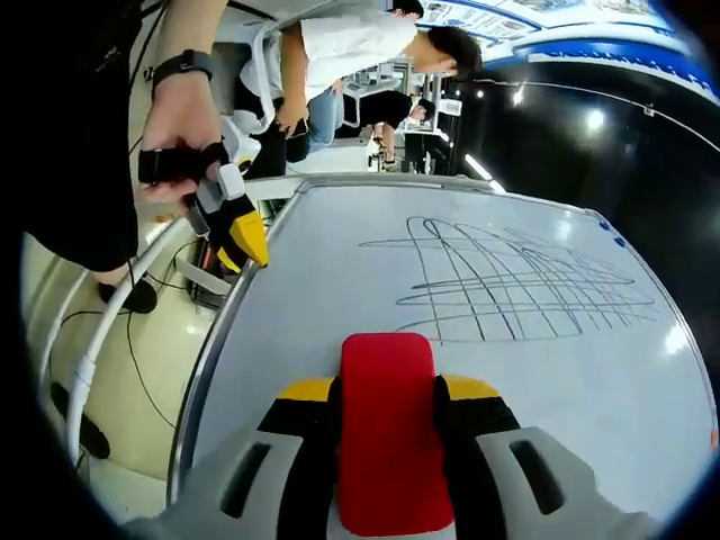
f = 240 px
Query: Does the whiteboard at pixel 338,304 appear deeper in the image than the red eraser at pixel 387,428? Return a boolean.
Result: True
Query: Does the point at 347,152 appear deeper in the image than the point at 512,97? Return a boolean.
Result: False
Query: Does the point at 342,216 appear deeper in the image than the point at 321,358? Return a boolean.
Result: True
